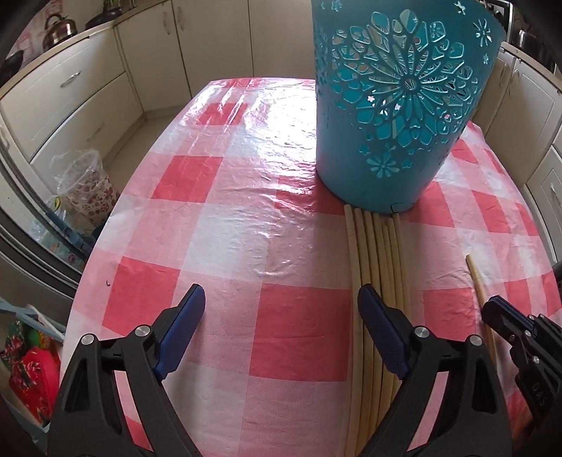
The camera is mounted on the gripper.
distance from point column 356, row 386 to point column 395, row 222 (centimeters) = 12.1
distance from point column 135, row 273 to point column 364, row 267 (centimeters) = 16.0
distance from point column 230, row 139 to point column 277, row 399 (centimeters) = 22.6
far object point column 395, row 222 vs point column 135, row 273 = point column 395, row 222
point column 364, row 267 behind point column 356, row 386 (depth) (centimeters) = 4.1
point column 253, row 384 range from camera (centimeters) = 9.6
